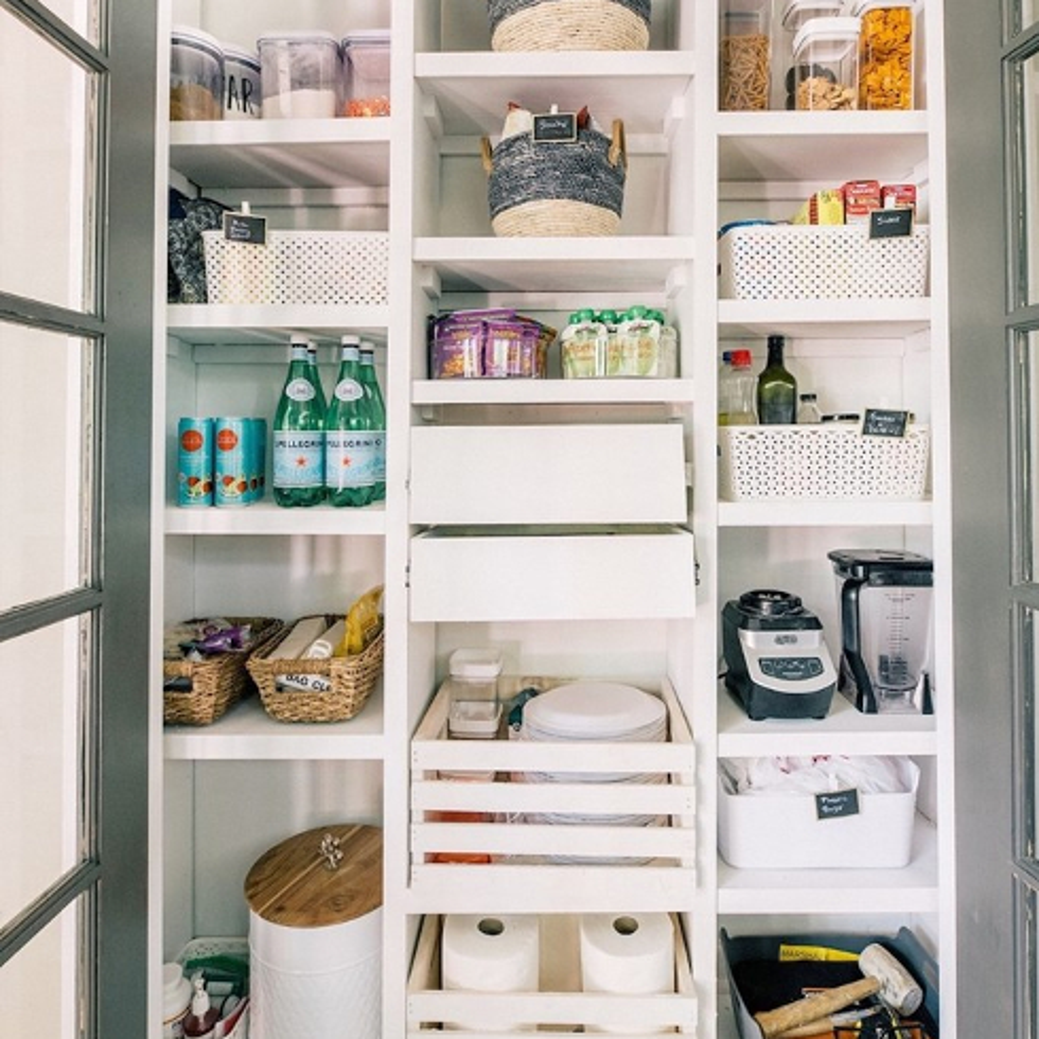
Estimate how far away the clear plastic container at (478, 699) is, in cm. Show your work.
Edge pixels: (475, 649), (475, 739)
True size ≈ 17.6 cm
Apparent size = 739 - 649 = 90 px
Focal length ≈ 770 px
Distance = focal length · true size / apparent size = 770 · 17.6 / 90 = 150.6 cm
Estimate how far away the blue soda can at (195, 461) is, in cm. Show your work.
Edge pixels: (196, 417), (194, 506)
True size ≈ 16.0 cm
Apparent size = √((196 - 194)² + (506 - 417)²) = 89 px
Distance = focal length · true size / apparent size = 770 · 16.0 / 89 = 138.4 cm
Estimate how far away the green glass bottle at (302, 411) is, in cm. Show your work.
Edge pixels: (300, 335), (298, 507)
True size ≈ 31.4 cm
Apparent size = √((300 - 298)² + (507 - 335)²) = 172 px
Distance = focal length · true size / apparent size = 770 · 31.4 / 172 = 140.6 cm
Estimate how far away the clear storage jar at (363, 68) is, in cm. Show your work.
Edge pixels: (366, 31), (365, 117)
True size ≈ 15.9 cm
Apparent size = √((366 - 365)² + (117 - 31)²) = 86 px
Distance = focal length · true size / apparent size = 770 · 15.9 / 86 = 142.4 cm
